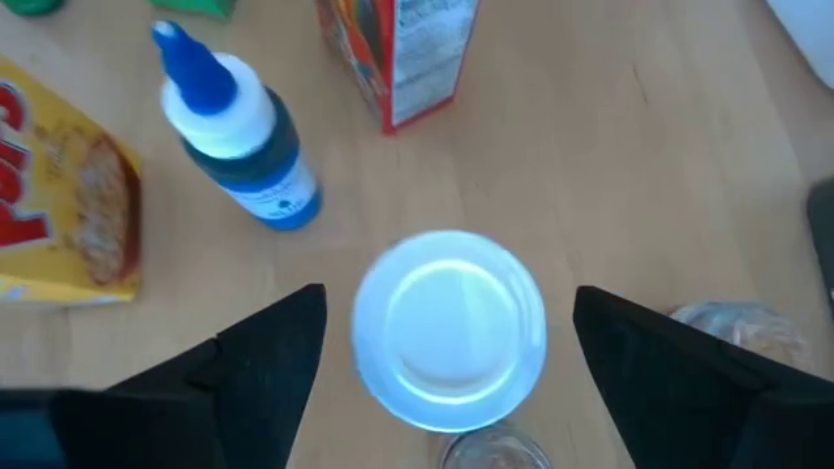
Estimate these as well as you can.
- camera depth of the orange carton seen at 68,168: 0.160 metres
- the orange carton seen at 68,168 L/R of the jaws: left
- gripper lateral delta to the blue-capped bottle: left 0.062 metres
- remaining end effector advance to the blue-capped bottle: 0.024 metres
- Up or down in image to aim the jaws at the blue-capped bottle: up
- EE vertical move in image to aim at the orange carton seen at 68,168: up
